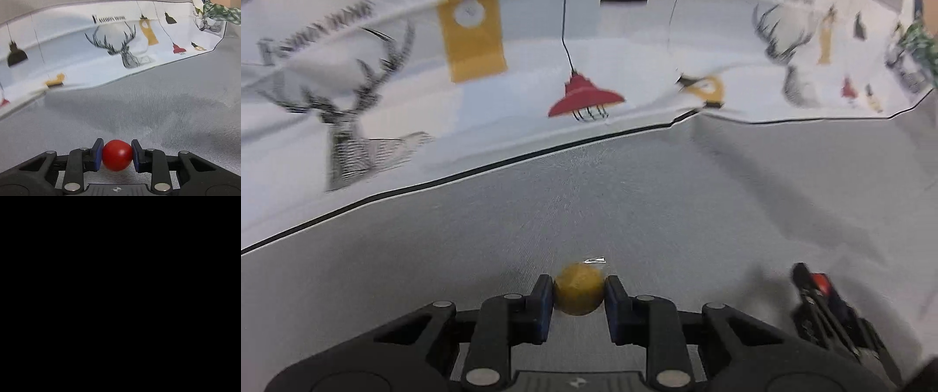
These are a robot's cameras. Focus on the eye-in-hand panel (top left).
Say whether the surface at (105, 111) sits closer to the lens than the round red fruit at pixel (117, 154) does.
no
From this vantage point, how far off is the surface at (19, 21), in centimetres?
about 29.0 centimetres
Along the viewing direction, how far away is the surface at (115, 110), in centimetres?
about 23.7 centimetres
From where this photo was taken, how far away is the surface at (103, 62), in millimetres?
about 416 millimetres
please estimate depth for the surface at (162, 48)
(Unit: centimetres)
about 53.2 centimetres
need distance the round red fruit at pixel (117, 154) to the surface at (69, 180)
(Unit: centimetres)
about 6.0 centimetres
